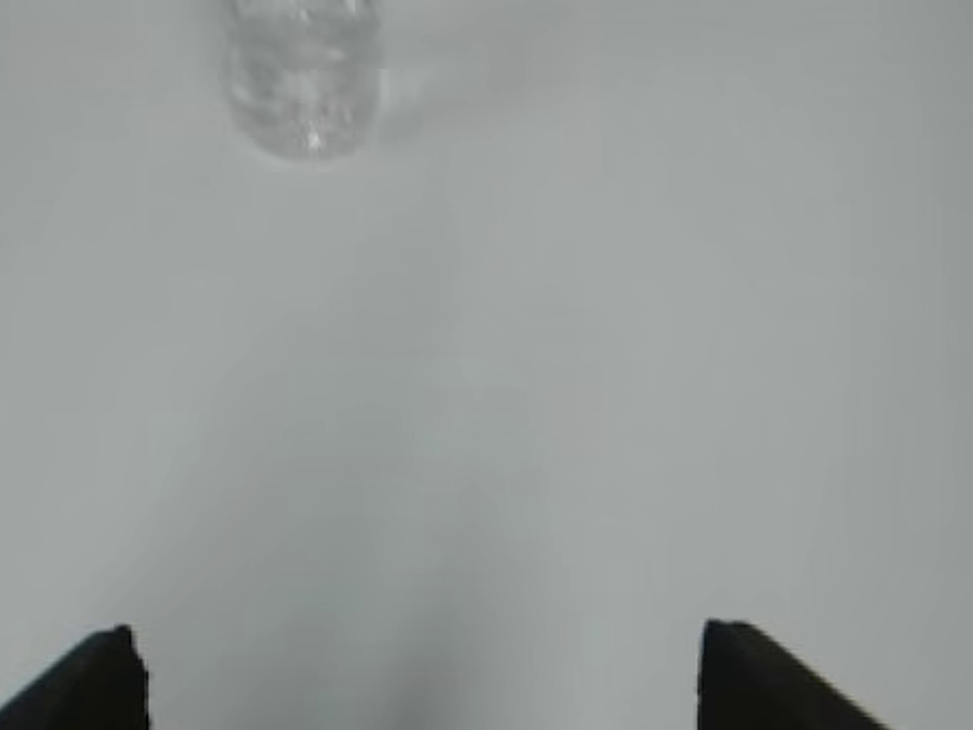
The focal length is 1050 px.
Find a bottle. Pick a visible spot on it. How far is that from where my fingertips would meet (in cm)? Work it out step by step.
Where the fingertips would meet: at (419, 699), depth ~ 12.1 cm
Bottle: at (302, 74), depth ~ 39.7 cm
Forward = object depth - fingertip depth = 39.7 - 12.1 = 27.6 cm
Right of the fingertips ~ -4.6 cm
Down from the fingertips ~ -17.6 cm
Total distance = sqrt(forward**2 + right**2 + down**2) = sqrt(27.6**2 + (-4.6)**2 + (-17.6)**2) = 33.1 cm
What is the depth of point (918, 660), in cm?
36.1
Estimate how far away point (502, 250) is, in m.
0.438
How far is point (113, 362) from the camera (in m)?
0.404
